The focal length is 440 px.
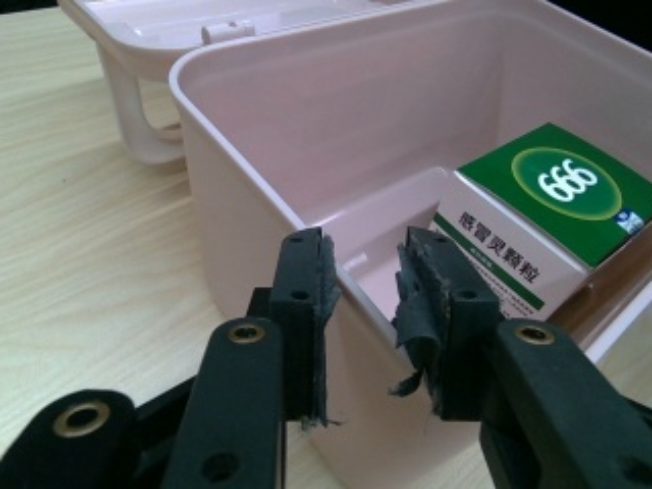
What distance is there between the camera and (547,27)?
244 millimetres

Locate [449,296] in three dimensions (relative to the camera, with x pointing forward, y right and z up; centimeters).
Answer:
(7.7, 2.1, -0.9)

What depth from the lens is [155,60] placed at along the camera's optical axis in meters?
0.20

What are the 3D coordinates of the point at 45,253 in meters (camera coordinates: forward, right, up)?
(0.245, -0.156, -0.005)

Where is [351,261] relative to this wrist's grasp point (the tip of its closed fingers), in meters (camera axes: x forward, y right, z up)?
(0.149, 0.005, -0.003)

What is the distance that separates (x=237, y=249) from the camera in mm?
171

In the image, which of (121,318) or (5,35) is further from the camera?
(5,35)

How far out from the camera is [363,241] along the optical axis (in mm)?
274

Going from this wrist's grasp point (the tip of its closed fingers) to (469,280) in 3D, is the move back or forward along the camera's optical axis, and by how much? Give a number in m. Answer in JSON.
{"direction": "back", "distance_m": 0.032}

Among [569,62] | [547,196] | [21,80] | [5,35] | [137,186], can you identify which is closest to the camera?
[547,196]

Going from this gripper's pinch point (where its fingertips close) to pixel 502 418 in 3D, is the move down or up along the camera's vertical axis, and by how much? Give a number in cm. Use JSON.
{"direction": "down", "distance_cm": 2.1}

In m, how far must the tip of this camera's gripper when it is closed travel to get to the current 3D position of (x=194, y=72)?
0.11

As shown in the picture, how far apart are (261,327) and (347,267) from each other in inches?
7.46

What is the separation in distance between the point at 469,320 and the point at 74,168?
11.52 inches

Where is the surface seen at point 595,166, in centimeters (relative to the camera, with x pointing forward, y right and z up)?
(22.9, 14.1, 4.1)

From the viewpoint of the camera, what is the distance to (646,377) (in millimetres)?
241

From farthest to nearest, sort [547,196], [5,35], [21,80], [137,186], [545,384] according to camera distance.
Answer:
1. [5,35]
2. [21,80]
3. [137,186]
4. [547,196]
5. [545,384]

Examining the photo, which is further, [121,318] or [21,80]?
[21,80]

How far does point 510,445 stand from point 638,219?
185mm

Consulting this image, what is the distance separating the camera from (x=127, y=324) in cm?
22.4

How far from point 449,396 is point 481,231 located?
153 mm

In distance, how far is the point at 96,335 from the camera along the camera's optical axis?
0.22 metres

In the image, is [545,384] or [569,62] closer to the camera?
[545,384]

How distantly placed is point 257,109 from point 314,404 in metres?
0.15

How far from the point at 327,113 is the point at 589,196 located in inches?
5.34

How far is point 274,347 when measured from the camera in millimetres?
67

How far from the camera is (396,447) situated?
11.6 centimetres
